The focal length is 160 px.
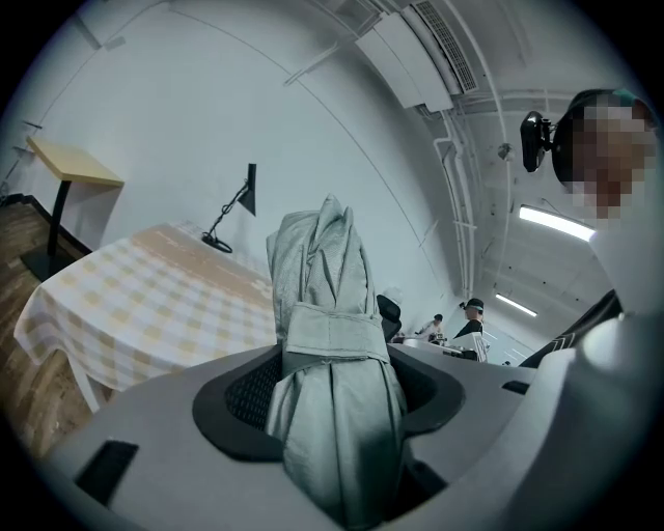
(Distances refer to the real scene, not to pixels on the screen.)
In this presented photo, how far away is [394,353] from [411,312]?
9.466ft

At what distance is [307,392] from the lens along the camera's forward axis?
68mm

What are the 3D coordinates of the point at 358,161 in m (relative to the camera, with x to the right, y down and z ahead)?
(0.221, -0.888, 1.172)

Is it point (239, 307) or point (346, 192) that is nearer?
point (239, 307)

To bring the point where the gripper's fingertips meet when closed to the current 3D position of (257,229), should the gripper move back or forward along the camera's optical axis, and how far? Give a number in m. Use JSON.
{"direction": "forward", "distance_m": 0.919}

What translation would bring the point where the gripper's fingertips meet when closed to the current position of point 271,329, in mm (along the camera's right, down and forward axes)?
(-192, 138, 324)

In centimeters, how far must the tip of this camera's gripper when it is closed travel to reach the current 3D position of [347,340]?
2.4

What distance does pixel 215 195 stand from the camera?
81.5cm

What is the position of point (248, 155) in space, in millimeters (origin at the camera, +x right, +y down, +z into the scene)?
(-544, -721, 818)

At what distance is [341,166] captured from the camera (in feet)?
3.71

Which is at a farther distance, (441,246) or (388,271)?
(441,246)

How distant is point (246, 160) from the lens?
0.83m

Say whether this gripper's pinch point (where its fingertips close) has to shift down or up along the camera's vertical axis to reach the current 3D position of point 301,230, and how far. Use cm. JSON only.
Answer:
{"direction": "up", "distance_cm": 8.0}

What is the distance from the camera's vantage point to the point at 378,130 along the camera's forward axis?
112.8 centimetres

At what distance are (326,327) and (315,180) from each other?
1213 mm

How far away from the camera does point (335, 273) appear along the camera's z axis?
0.345 feet

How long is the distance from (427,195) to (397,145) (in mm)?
752

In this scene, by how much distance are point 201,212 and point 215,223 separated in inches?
11.70

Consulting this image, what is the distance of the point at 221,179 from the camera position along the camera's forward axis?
0.80m

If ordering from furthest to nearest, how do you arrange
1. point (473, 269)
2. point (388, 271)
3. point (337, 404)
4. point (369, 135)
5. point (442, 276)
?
point (442, 276) > point (473, 269) > point (388, 271) > point (369, 135) > point (337, 404)

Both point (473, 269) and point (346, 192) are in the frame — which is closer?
point (346, 192)

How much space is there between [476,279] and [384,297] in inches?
112.80

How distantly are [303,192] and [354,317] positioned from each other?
116.4 cm

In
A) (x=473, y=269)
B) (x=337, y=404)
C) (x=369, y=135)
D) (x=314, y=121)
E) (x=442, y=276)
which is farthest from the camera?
(x=442, y=276)

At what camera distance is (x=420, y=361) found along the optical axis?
0.235ft

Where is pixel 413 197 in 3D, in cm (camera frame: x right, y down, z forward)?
(92.6, -78.3, 158.9)

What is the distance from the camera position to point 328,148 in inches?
40.64
